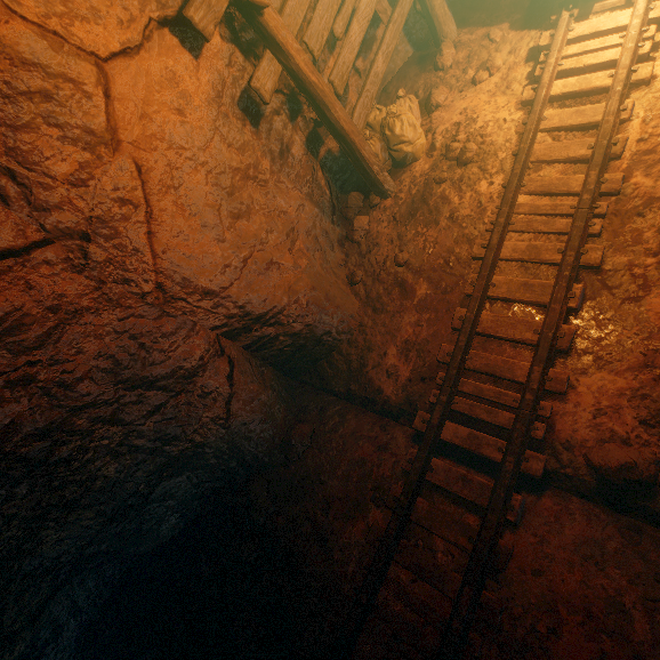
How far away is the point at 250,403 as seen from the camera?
4.13 meters

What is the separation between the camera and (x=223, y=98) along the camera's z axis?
3.55m

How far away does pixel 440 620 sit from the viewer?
9.44ft

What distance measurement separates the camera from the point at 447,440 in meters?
3.55

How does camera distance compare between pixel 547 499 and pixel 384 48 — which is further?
pixel 384 48

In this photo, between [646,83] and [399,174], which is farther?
[399,174]

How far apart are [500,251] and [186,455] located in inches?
160

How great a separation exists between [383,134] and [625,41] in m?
2.64

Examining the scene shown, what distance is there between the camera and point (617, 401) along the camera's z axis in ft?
9.99

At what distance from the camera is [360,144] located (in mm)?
4419

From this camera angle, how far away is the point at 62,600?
12.3 ft

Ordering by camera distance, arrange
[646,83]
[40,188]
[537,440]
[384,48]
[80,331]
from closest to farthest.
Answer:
[40,188]
[80,331]
[537,440]
[646,83]
[384,48]

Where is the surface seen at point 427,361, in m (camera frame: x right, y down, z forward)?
(1.09, 0.35, 4.11)

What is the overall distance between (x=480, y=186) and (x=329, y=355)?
108 inches

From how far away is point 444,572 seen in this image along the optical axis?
9.98 feet

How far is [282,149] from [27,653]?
5.83 meters

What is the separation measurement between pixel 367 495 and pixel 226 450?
64.1 inches

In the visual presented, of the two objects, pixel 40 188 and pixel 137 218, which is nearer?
pixel 40 188

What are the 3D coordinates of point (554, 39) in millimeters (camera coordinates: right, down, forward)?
(2598, -3363, 4245)

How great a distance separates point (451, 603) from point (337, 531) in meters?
1.15

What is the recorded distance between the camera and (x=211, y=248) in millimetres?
3579

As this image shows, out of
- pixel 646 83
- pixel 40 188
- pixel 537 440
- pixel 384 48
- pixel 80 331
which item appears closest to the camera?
pixel 40 188

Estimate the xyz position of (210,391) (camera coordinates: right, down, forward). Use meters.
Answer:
(-1.27, 0.65, 3.89)
